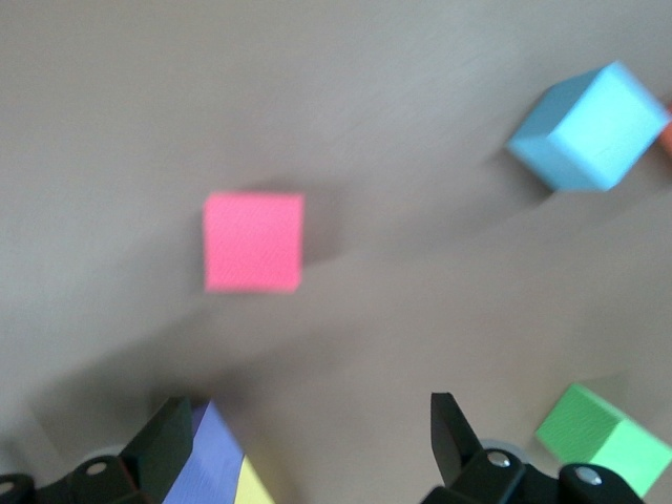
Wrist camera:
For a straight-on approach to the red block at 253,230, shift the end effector 4 cm left and 6 cm up.
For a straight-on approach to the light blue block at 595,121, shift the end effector 19 cm right and 14 cm up.
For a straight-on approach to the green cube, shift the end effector 22 cm right and 11 cm down.
